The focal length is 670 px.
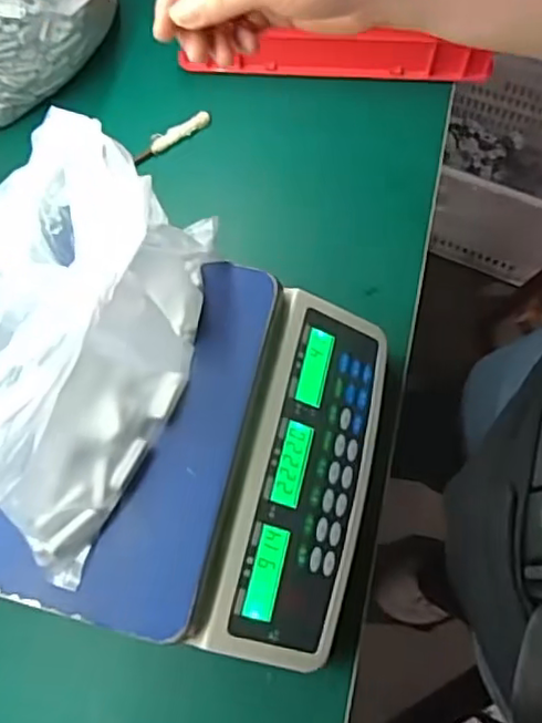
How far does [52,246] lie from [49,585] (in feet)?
0.69

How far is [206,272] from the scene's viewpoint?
0.49m

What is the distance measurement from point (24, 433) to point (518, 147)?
135.2cm

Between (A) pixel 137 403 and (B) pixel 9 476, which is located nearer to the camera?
(B) pixel 9 476

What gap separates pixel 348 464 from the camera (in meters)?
0.52

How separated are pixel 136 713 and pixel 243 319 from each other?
0.964 feet

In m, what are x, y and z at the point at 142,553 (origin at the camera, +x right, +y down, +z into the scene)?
(-0.081, 0.118, 0.444)

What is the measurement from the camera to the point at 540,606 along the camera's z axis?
0.36 m

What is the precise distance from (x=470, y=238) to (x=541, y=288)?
23.4cm

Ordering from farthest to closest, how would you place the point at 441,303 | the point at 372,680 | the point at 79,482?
the point at 441,303
the point at 372,680
the point at 79,482

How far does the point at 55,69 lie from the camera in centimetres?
61.6

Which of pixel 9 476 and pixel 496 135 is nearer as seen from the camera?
pixel 9 476

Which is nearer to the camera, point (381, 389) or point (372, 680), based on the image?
point (381, 389)

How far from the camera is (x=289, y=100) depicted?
26.90 inches

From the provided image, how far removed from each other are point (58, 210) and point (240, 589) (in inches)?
10.53

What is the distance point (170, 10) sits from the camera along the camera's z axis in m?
0.35

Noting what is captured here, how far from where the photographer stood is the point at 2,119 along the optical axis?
65.7 cm

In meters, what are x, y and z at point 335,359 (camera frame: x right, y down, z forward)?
(0.050, -0.004, 0.523)

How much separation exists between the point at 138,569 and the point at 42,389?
0.19m

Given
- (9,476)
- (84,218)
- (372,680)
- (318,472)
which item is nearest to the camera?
(9,476)

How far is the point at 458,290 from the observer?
138.0 cm

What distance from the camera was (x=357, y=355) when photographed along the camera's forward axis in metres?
0.53

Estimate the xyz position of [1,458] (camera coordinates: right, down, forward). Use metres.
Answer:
(-0.115, 0.040, 0.297)
